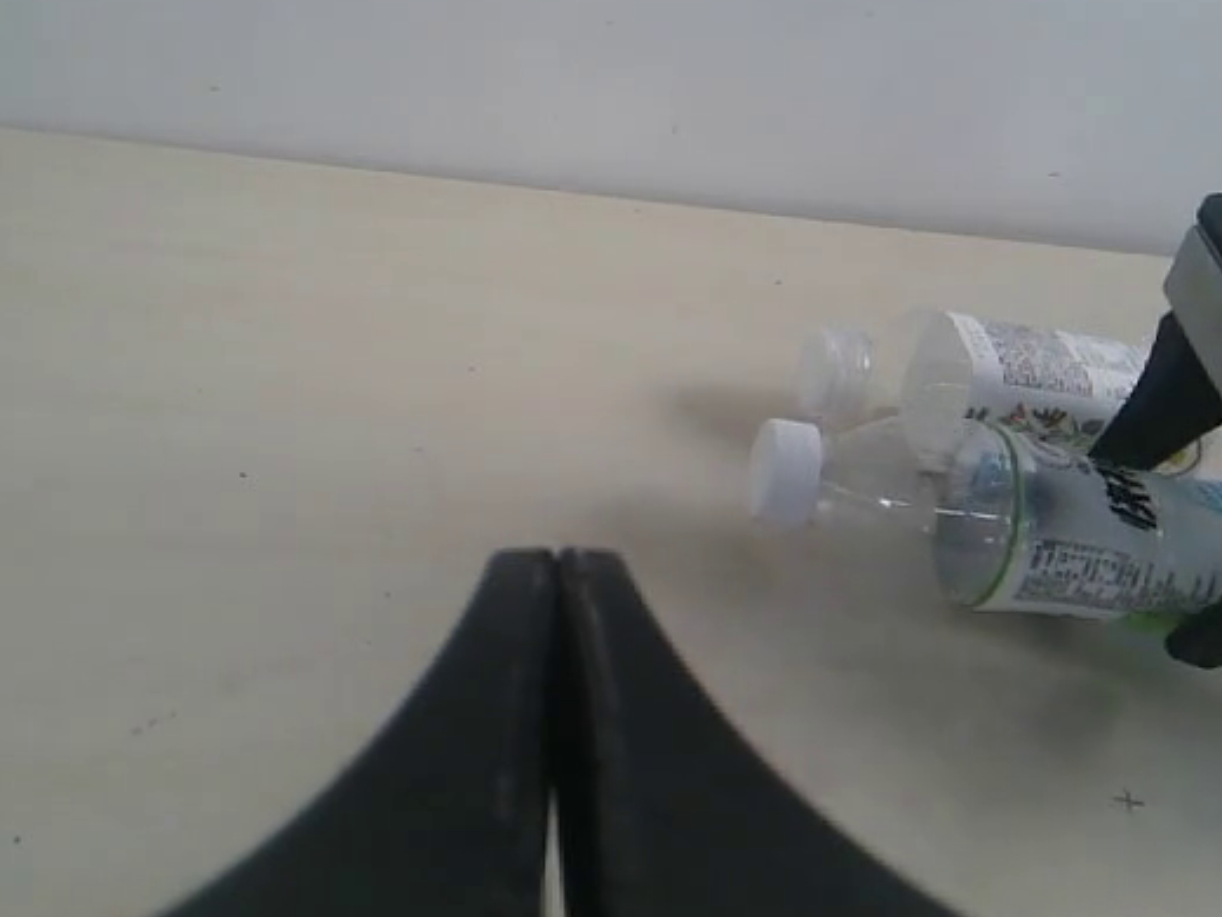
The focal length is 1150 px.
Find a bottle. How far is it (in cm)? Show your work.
Pixel: (1025, 525)
Edge pixels: (1004, 611), (1042, 443)
Apparent size = √((1042 - 1004)² + (611 - 443)²) = 172 px
True size ≈ 6.4 cm
Distance from the camera = focal length × true size / apparent size = 1150 × 6.4 / 172 = 42.8 cm
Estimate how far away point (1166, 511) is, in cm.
43.4
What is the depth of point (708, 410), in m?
0.522
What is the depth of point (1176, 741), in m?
0.421
